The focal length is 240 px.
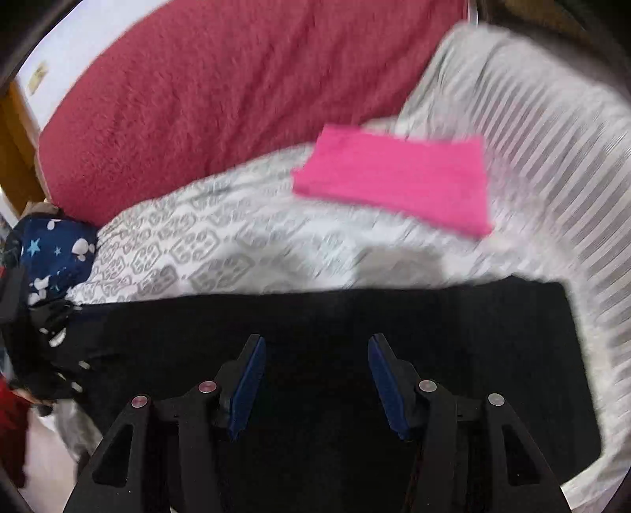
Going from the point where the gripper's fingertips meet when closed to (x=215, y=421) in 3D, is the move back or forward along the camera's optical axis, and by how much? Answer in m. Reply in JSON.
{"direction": "back", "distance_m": 0.066}

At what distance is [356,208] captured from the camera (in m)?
0.318

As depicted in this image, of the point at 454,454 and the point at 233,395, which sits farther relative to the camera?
the point at 233,395

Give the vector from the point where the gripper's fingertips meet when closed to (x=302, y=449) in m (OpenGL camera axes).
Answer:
(-0.010, -0.094, -0.013)

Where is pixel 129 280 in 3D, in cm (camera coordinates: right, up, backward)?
(-30.2, -1.8, -31.6)

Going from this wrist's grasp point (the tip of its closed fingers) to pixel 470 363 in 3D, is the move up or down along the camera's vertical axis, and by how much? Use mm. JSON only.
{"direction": "down", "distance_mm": 39}

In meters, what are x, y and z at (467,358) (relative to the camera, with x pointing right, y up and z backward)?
(0.124, -0.072, -0.160)

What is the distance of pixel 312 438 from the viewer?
147 mm

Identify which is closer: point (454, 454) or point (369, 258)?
point (454, 454)

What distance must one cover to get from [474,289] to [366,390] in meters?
0.139

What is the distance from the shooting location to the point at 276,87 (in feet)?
1.043

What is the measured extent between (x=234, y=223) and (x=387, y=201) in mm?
207

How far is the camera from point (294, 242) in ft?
0.956

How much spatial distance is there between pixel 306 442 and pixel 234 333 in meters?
0.116

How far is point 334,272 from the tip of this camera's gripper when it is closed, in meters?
0.141

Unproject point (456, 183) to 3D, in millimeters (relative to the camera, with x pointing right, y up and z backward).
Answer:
(195, 117, -278)

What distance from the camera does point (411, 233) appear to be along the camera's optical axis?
0.284 meters

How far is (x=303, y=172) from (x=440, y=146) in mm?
231

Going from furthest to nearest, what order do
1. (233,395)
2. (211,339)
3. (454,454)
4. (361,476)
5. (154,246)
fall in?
(154,246) → (211,339) → (361,476) → (233,395) → (454,454)

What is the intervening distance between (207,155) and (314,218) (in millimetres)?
254

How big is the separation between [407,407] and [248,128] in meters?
0.442

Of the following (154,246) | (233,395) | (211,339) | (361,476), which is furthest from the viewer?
(154,246)

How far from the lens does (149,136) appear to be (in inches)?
13.39

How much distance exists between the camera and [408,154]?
327 mm

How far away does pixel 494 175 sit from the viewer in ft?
0.870

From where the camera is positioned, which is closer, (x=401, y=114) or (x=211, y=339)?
(x=211, y=339)

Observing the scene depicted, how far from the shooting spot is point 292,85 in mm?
320
